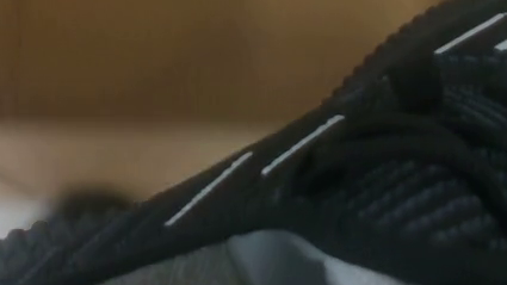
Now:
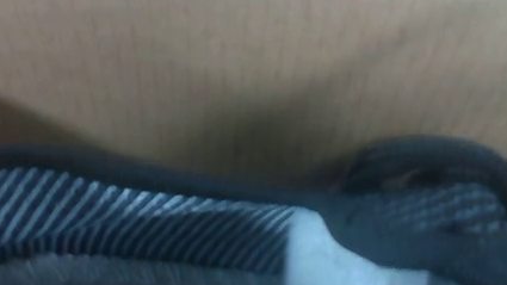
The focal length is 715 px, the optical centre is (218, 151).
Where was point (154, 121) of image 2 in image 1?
out of view
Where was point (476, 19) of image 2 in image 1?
out of view
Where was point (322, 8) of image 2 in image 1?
out of view
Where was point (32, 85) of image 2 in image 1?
out of view
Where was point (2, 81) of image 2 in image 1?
out of view
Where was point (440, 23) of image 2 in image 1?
out of view
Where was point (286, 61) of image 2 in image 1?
out of view
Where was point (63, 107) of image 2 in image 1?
out of view
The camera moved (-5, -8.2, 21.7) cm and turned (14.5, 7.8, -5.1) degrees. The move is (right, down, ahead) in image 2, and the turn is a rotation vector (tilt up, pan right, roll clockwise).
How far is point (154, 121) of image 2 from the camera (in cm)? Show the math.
Same point in image 1: out of view, so can't triangulate
Depth by eye ~ 19.1 cm
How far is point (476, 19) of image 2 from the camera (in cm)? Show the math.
Same point in image 1: out of view, so can't triangulate
Depth by eye ~ 15.5 cm
